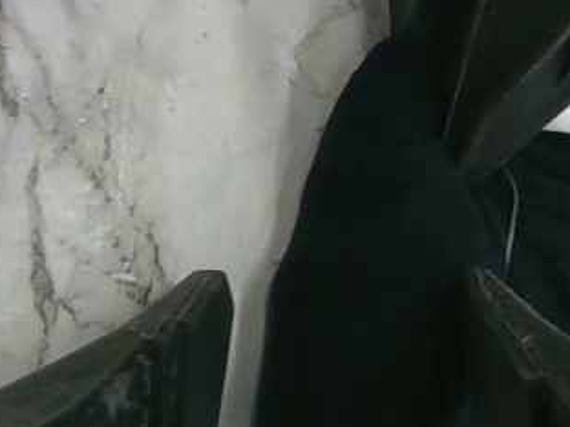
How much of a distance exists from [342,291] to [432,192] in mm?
29

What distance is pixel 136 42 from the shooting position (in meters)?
0.167

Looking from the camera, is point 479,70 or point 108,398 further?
point 479,70

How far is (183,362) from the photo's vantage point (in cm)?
11.9

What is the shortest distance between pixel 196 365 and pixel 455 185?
0.070 meters

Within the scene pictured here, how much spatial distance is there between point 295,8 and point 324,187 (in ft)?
0.174

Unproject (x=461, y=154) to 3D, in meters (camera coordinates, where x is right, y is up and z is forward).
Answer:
(0.040, 0.013, 0.158)

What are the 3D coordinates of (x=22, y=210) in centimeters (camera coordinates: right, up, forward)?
(-5.3, 0.1, 15.4)

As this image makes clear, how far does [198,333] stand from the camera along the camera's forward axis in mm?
128

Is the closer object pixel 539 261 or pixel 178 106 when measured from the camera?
pixel 178 106

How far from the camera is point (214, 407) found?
140mm

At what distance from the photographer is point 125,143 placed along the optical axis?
0.537ft

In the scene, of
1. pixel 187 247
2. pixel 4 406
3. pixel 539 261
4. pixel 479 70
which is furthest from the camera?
pixel 539 261

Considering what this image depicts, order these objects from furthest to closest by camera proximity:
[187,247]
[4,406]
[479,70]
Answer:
[187,247] → [479,70] → [4,406]

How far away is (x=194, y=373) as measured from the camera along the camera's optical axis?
125mm

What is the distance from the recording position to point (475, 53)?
142mm

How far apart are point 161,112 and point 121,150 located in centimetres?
1.3

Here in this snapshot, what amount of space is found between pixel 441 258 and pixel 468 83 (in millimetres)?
38

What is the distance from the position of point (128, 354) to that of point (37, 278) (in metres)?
0.061

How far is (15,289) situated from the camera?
152 mm

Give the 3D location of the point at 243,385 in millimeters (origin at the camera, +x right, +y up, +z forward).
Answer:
(-9, -40, 169)

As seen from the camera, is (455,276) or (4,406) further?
(455,276)

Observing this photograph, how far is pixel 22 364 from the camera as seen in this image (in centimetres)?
15.1
